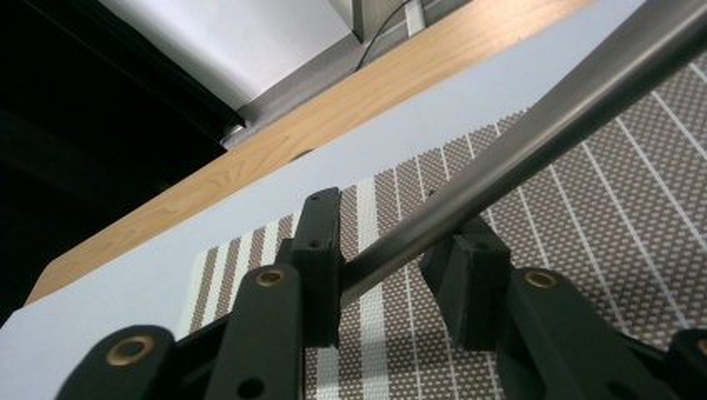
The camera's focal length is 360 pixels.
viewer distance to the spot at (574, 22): 0.163 metres.
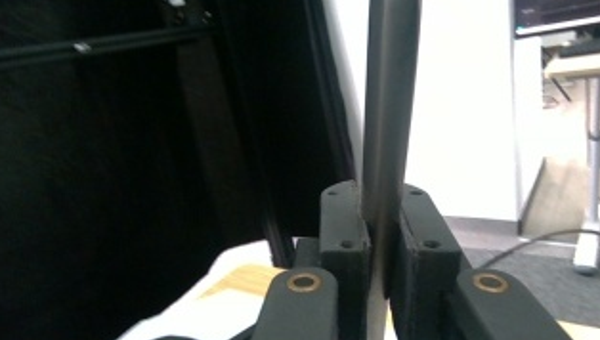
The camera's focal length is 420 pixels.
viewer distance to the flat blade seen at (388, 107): 0.074 metres.
